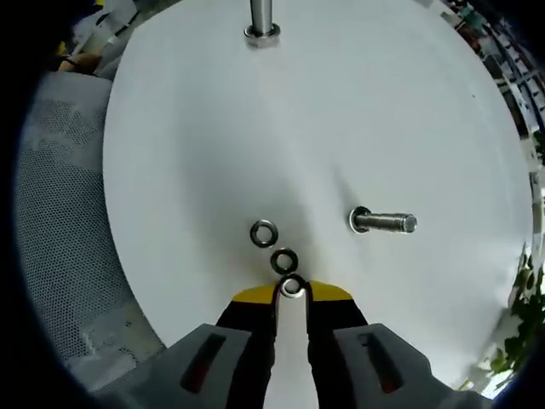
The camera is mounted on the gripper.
Kindly provide the distance between the point at (215, 100) and the stud at (385, 222). -> About 0.155 m.
Camera distance of the stud at (385, 222)? -> About 0.083 m.
For this image, determine the depth of the point at (381, 94). -> About 0.133 m.
